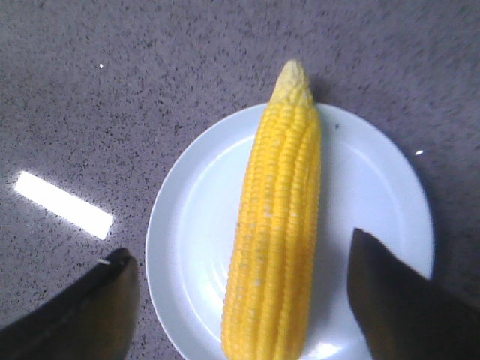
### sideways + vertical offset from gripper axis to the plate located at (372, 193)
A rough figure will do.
Right: 78 millimeters and down: 21 millimeters

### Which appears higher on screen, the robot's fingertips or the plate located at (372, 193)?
The plate located at (372, 193)

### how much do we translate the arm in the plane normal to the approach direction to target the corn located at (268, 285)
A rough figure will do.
Right: 13 millimeters and down: 55 millimeters

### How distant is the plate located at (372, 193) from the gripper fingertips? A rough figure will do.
137 millimeters

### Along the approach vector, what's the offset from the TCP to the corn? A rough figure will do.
65 millimeters

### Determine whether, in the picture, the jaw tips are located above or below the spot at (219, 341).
Above

